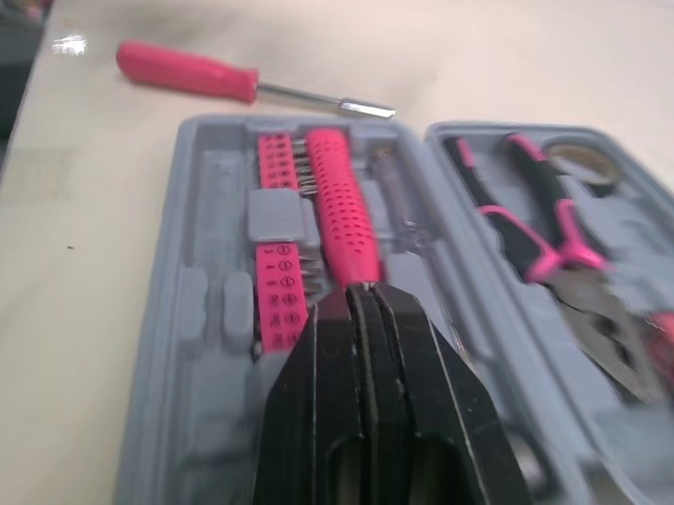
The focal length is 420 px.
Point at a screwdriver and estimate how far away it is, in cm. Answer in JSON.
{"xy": [189, 75], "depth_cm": 26.2}
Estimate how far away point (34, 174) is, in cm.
19.9
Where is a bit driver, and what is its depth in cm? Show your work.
Location: (341, 216)
Opposite edges: (317, 212), (364, 201)
Size in pixels = √((364 - 317)² + (212 - 201)²) = 48 px
Actual size ≈ 2.1 cm
Depth = focal length × actual size / size in pixels = 420 × 2.1 / 48 = 18.4 cm
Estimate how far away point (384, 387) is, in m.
0.06
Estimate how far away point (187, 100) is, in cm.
25.9
